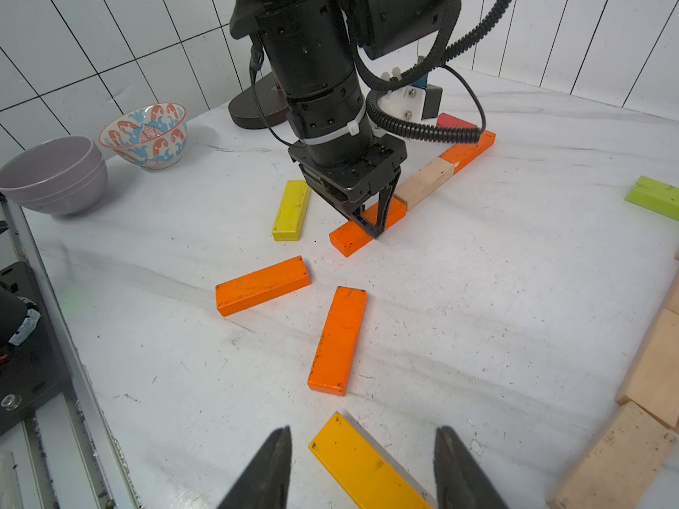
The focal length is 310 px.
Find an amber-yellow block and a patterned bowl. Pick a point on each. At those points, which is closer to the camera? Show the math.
Amber-yellow block: pixel (391, 502), depth ~ 19.0 cm
Patterned bowl: pixel (163, 117), depth ~ 48.8 cm
Comparison: 19.0 < 48.8
Closer to the camera: amber-yellow block
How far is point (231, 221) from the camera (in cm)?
38.7
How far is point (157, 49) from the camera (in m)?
0.517
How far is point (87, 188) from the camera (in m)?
0.400
